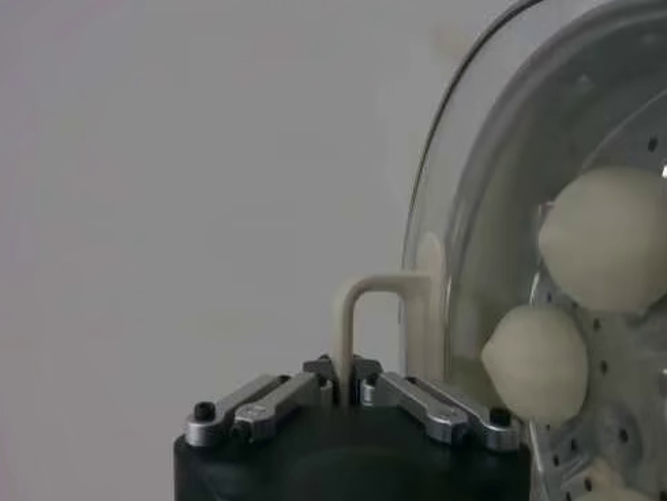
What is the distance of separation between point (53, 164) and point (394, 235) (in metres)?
0.41

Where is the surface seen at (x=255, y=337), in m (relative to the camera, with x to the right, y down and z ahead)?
(-0.090, 0.101, 0.516)

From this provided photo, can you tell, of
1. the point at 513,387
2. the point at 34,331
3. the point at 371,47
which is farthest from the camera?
the point at 371,47

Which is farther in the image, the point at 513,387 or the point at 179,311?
the point at 179,311

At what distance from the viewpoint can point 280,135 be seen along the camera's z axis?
543 millimetres

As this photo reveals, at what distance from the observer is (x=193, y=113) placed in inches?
21.06

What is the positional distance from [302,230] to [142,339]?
0.22 metres

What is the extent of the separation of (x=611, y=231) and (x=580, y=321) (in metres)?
0.10

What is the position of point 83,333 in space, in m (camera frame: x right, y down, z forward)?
(-0.286, 0.095, 0.502)

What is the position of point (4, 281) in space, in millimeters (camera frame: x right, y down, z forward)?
(-375, 36, 497)

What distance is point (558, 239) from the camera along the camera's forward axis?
0.24 meters

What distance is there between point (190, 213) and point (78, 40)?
248 millimetres

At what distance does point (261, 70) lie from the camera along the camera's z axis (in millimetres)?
548

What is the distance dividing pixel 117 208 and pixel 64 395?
0.722ft

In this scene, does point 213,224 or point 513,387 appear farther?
point 213,224

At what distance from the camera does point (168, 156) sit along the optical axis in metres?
0.53

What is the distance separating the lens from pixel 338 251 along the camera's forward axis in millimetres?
534

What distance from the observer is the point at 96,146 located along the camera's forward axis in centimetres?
51.9

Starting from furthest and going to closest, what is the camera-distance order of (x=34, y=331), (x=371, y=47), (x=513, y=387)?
(x=371, y=47)
(x=34, y=331)
(x=513, y=387)

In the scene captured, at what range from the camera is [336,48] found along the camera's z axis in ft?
1.84

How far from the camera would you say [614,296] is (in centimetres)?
23.3

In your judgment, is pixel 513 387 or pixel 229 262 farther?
pixel 229 262

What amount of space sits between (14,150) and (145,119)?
154mm
